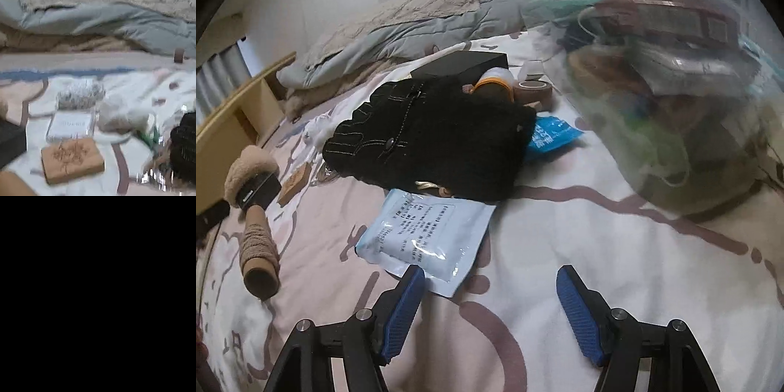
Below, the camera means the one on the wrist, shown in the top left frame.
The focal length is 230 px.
**Distance from camera to the point at (34,173): does it exceed 0.1 m?**
Yes

**Looking at this photo, what's the depth of the point at (98,93)?**
0.398 m

**The point at (75,116) is how far from the camera?**
0.373 m

**Depth to the point at (192,5), please.**
0.711 m

**Now find how far the point at (66,100) is from the point at (192,5).**
0.597 m

**What is the distance between the camera and the point at (66,100)?**
0.393 m

